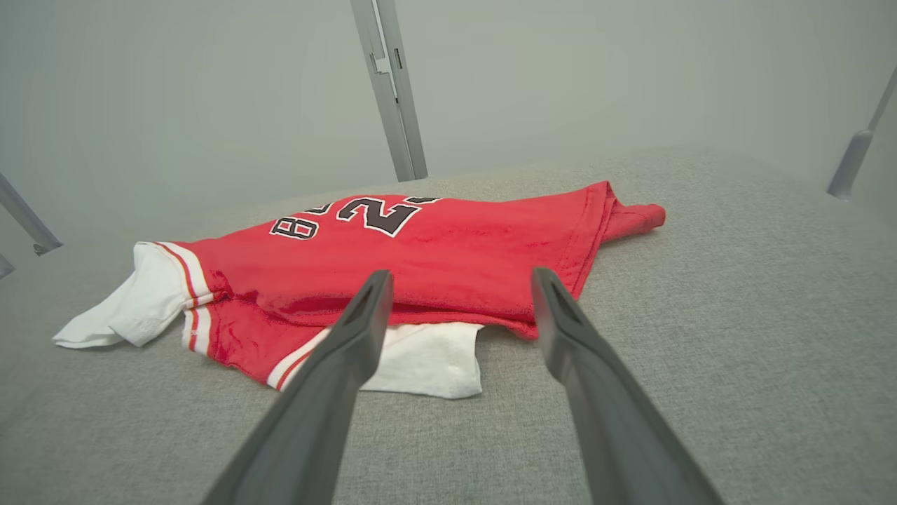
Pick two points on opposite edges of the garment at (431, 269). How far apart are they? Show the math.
Actual size ≈ 38.7 cm
Edges: (185, 318), (660, 224)
Apparent size = √((660 - 185)² + (318 - 224)²) = 484 px
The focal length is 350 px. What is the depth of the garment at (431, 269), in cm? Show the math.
Depth = focal length · actual size / apparent size = 350 · 38.7 / 484 = 28.0 cm
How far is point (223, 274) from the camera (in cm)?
28.7
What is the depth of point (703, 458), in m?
0.156
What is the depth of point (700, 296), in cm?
22.7
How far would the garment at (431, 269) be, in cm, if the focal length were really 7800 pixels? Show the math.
Depth = focal length · actual size / apparent size = 7800 · 38.7 / 484 = 623.7 cm
